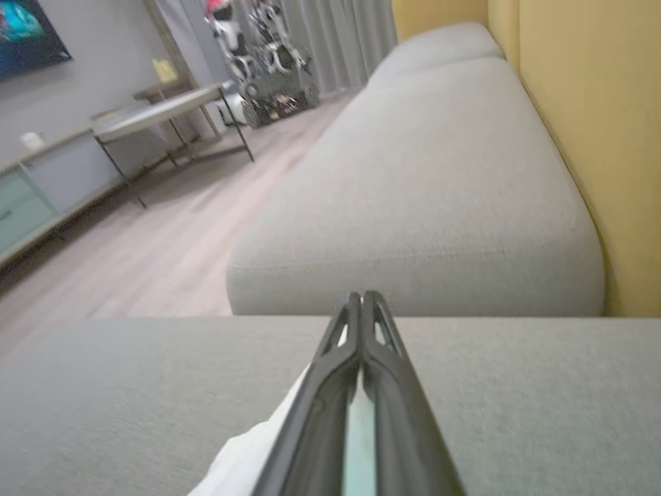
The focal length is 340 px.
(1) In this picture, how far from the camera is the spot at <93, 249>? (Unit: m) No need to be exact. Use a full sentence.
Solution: The spot at <93, 249> has a depth from the camera of 1.87 m.
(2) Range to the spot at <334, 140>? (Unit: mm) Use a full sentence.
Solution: Along the camera's viewing axis, the spot at <334, 140> is 851 mm out.
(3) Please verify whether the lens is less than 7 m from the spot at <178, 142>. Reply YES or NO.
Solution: YES
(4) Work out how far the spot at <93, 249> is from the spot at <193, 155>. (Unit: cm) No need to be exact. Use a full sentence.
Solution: The spot at <193, 155> lies at a distance from the spot at <93, 249> of about 112 cm.
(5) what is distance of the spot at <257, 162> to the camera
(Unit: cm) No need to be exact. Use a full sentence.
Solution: From where the picture was taken, the spot at <257, 162> is about 226 cm away.
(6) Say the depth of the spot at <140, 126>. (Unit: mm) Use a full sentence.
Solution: In camera coordinates, the spot at <140, 126> has a depth of 1884 mm.
